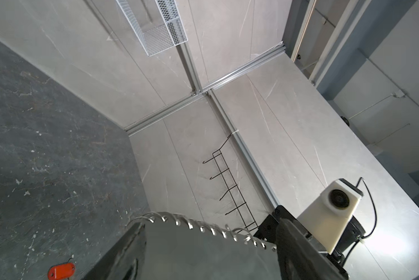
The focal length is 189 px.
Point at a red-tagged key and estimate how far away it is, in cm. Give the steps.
Position in the image: (61, 272)
Endpoints: (48, 271), (72, 275)
Span in the image = √((72 - 48)² + (275 - 271)²) = 24 px
Actual span ≈ 4.1 cm
Depth = focal length · actual span / span in the image = 189 · 4.1 / 24 = 32.3 cm
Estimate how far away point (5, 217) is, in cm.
29.5
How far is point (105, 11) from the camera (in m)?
0.53
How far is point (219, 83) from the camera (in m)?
1.03
